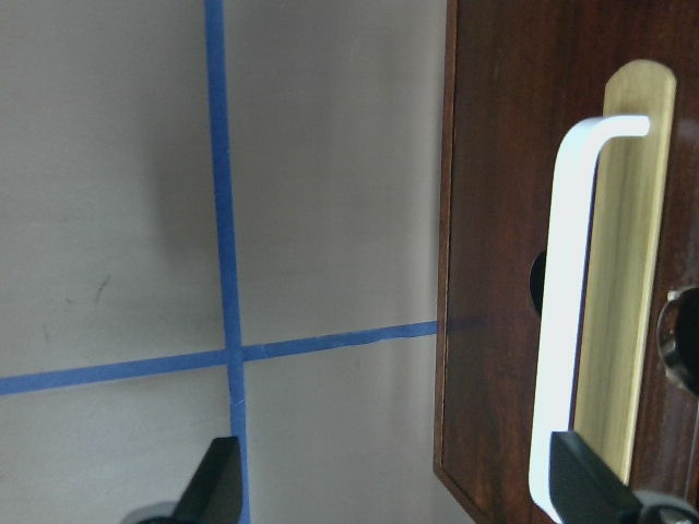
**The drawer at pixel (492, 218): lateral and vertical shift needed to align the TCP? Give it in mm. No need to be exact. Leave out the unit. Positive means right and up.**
(+67, +68)

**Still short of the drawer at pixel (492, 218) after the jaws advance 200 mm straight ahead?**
No

